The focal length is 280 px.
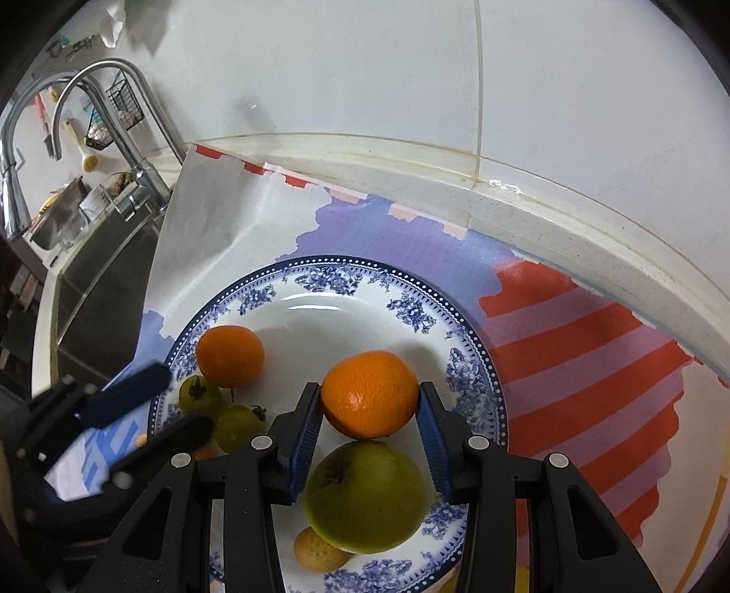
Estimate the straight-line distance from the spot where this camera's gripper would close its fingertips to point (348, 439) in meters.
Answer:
0.029

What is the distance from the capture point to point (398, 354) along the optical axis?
0.491 ft

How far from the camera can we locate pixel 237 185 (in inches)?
8.81

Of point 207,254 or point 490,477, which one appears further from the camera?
point 207,254

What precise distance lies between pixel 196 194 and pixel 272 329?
0.493 ft

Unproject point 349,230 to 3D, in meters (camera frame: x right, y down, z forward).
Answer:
(-0.015, -0.064, 0.208)

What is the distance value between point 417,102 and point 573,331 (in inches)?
6.81

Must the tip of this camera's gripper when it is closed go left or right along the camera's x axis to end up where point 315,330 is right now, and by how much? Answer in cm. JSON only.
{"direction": "left", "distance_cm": 3.4}

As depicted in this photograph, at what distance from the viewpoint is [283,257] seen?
0.216 metres

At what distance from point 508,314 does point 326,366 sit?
0.368 ft

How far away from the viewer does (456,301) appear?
165mm

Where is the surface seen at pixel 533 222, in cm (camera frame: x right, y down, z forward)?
(10.2, -5.7, 14.7)

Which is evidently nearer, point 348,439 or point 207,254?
point 348,439

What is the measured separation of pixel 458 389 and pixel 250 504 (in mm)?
107

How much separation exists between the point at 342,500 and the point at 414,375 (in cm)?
5.7

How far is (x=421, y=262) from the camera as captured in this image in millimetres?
181

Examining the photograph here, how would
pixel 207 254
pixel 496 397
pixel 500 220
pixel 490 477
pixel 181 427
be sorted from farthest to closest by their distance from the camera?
pixel 207 254 → pixel 500 220 → pixel 496 397 → pixel 181 427 → pixel 490 477

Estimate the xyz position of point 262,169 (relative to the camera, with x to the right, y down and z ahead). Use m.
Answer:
(-0.103, -0.140, 0.232)

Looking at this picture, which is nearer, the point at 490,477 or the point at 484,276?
the point at 490,477

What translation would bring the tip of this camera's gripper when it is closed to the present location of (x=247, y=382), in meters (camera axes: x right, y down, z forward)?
(-0.070, 0.002, 0.016)

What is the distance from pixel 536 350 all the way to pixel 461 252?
8.0cm

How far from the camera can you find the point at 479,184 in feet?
0.523

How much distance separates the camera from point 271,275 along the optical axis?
187mm

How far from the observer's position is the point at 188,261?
0.748ft

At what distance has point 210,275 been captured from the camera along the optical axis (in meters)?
0.233

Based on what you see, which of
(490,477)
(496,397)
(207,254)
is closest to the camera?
(490,477)

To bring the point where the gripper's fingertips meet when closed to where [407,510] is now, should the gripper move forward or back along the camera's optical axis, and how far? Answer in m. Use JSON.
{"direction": "back", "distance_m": 0.047}
